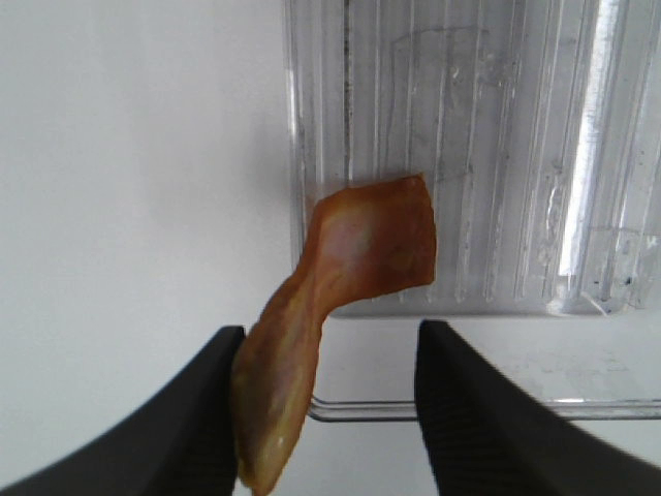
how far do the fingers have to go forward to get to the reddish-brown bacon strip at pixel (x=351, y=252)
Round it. 0.07 m.
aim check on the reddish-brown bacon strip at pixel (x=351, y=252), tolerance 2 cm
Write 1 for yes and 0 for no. 1
